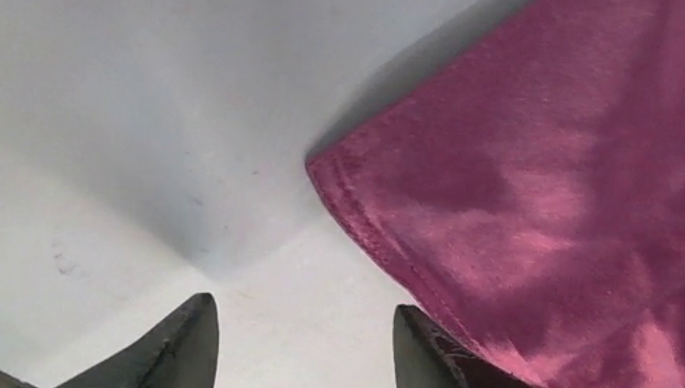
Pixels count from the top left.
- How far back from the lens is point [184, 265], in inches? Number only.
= 6
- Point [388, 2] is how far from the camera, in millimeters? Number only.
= 120
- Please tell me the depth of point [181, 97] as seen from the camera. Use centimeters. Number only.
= 12
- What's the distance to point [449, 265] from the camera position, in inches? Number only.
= 7
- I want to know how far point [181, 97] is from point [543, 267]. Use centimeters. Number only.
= 11
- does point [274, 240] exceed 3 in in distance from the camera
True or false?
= True
